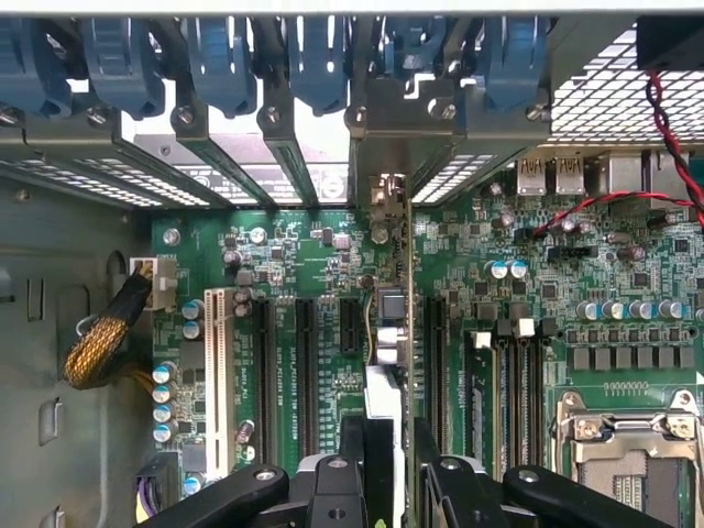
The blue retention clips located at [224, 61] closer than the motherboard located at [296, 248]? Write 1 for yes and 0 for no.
1
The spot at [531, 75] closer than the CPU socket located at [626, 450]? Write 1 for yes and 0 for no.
1
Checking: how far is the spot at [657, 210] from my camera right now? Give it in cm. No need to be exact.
20
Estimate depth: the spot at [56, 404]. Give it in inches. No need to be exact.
6
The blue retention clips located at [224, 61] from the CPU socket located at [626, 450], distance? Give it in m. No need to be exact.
0.24
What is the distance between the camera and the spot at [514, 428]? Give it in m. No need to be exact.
0.21
